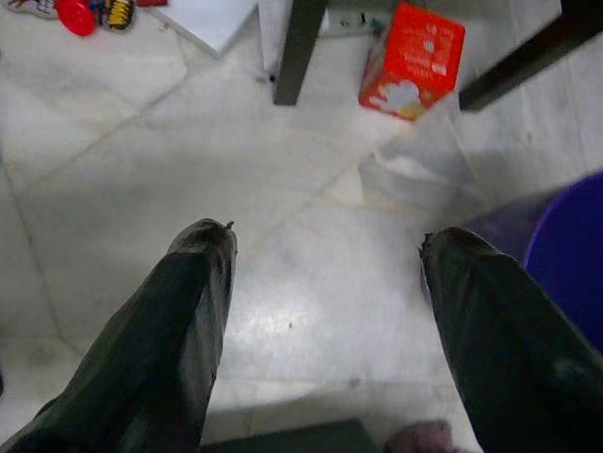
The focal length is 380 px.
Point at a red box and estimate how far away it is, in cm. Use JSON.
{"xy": [412, 59], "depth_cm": 55.5}
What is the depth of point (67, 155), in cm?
58.6
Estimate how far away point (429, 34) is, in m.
0.562
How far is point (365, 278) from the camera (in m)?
0.647
